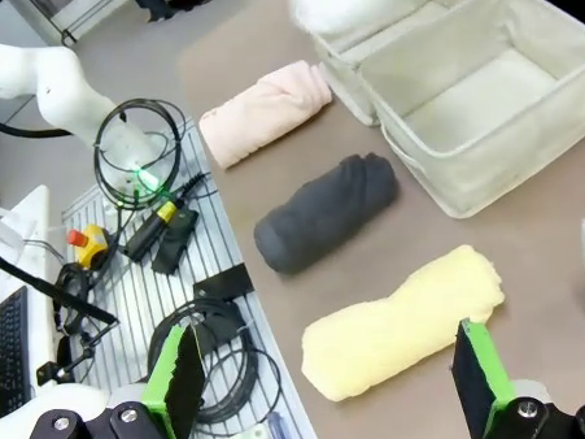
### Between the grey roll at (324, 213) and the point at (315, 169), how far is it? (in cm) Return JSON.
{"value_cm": 15.1}

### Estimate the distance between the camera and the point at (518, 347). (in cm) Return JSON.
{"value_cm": 48.2}

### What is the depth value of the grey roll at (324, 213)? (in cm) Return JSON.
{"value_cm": 61.0}

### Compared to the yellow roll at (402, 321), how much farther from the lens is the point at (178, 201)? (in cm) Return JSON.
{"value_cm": 55.4}

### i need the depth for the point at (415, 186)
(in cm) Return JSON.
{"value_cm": 64.7}

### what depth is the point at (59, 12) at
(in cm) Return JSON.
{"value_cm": 384.2}

